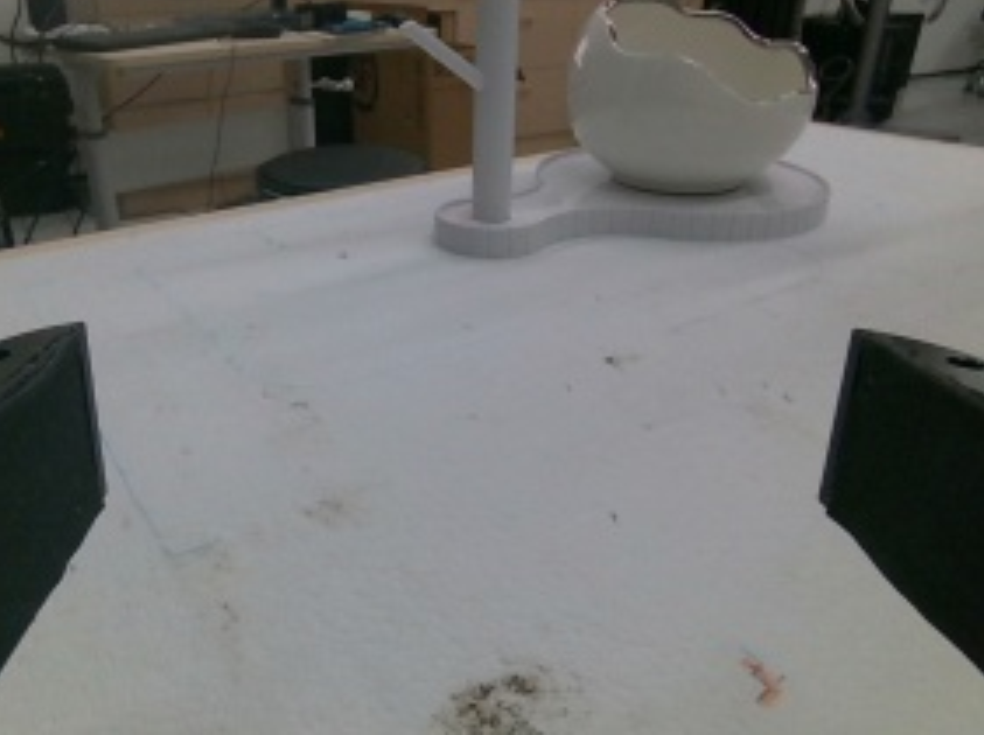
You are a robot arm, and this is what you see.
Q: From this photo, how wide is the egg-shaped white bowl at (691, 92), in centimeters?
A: 12.2 cm
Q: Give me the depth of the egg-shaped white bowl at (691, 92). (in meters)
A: About 0.384 m from the camera.
